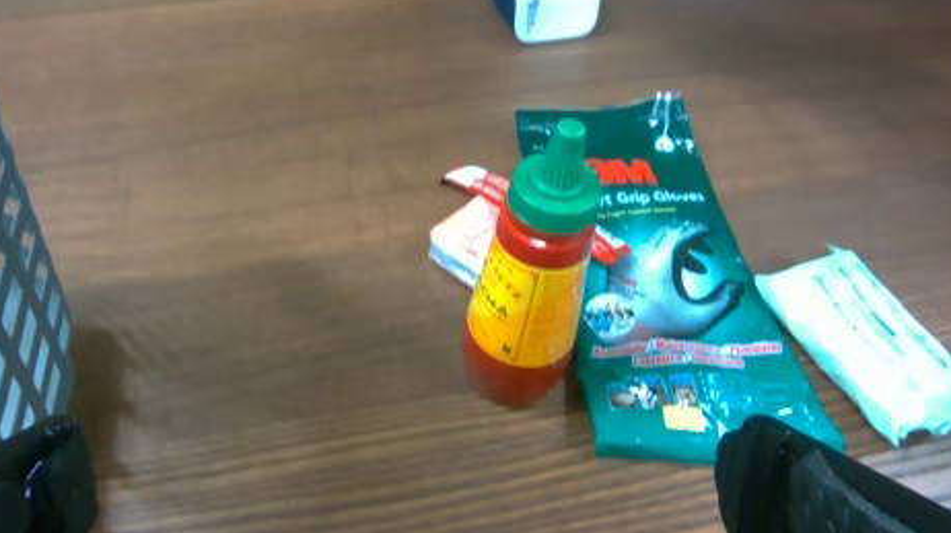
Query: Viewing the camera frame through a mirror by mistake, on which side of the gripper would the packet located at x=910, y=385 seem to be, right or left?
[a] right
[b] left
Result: b
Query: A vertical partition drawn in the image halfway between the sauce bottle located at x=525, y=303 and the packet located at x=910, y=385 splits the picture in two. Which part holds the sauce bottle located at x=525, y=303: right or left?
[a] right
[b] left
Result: b
